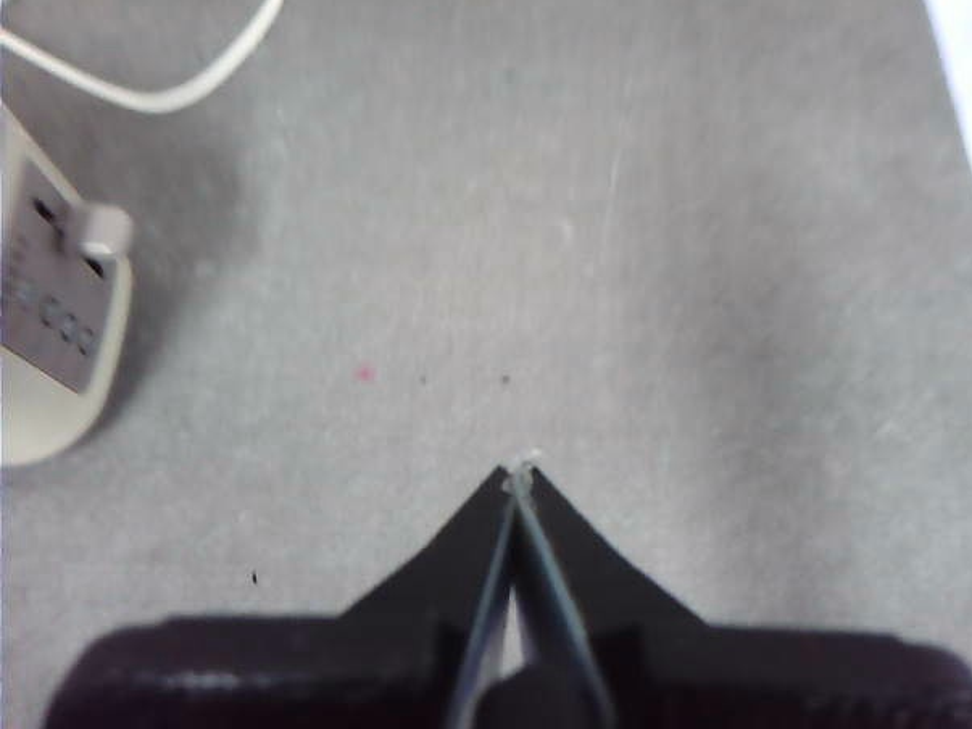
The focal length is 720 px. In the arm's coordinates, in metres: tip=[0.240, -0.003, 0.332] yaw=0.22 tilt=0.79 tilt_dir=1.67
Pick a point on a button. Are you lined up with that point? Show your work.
Button: pixel (100, 226)
Spot straight below the gripper: (459, 599)
Error right in the picture ≈ -0.176 m
Error up in the picture ≈ 0.150 m
Picture right, in the arm's axes = (cos(yaw), sin(yaw)) = (cos(0.22), sin(0.22)) = (0.976, 0.218)
Picture up, in the arm's axes = (-sin(yaw), cos(yaw)) = (-0.218, 0.976)
Move = error right × picture right + error up × picture up = -0.176 × (0.976, 0.218) + 0.150 × (-0.218, 0.976) = (-0.204, 0.108) m
New position = tip + move = (0.240, -0.003) + (-0.204, 0.108) = (0.036, 0.105) m
Distance to move = √((-0.204)² + 0.108²) = 0.231 m
Lined up (within 0.02 m)? 0.231 ≥ 0.02, so no
